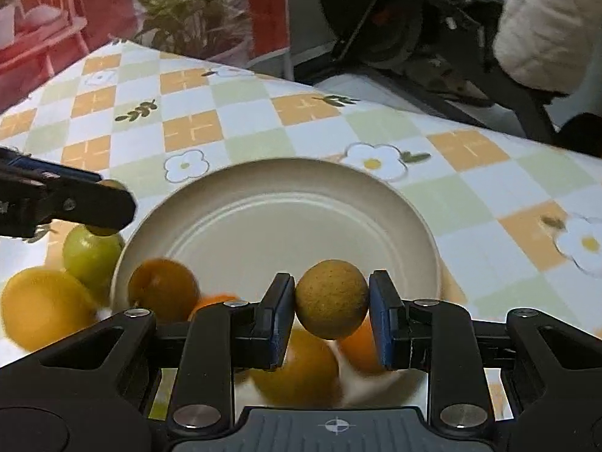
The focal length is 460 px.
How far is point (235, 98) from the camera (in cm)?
45.6
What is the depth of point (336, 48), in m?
1.426
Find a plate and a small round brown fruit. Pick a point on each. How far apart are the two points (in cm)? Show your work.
Plate: at (245, 222), depth ≈ 31.3 cm
Small round brown fruit: at (333, 291), depth ≈ 13.1 cm
Difference in the image plane ≈ 6.1 cm
Depth difference = 31.3 - 13.1 = 18.2 cm
Straight-line distance = √(difference in the image plane² + depth difference²) = √(6.1² + 18.2²) = 19.2 cm
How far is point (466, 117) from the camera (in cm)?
119.6
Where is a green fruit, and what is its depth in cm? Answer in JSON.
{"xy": [90, 255], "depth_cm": 25.6}
